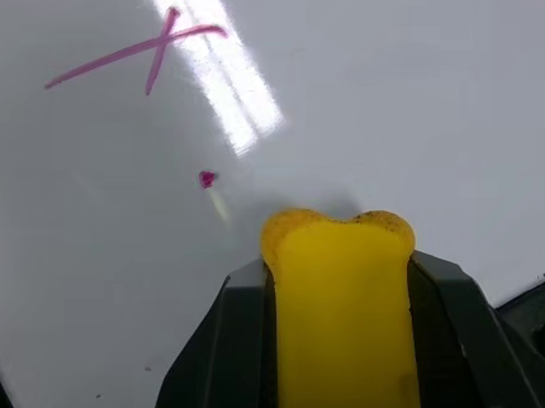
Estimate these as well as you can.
What's the front-to-back distance from point (x=401, y=227) to point (x=330, y=9), relative to the camera? I need it in inches.
0.8 in.
Is point (x=396, y=359) nearer the camera than point (x=247, y=260), or is it the reverse?
Point (x=396, y=359).
Which is nearer to us in this shot, point (x=156, y=88) or point (x=320, y=402)?
Point (x=320, y=402).
